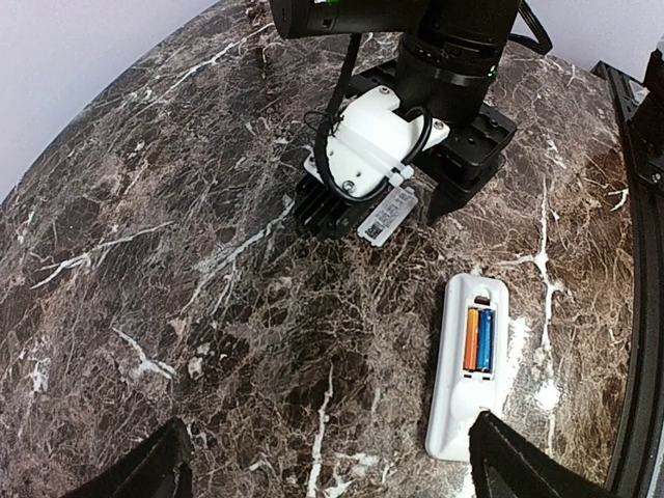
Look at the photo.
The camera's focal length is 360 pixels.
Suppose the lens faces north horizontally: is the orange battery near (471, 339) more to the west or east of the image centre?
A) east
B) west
A)
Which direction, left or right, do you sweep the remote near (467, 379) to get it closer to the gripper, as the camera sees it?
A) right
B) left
B)
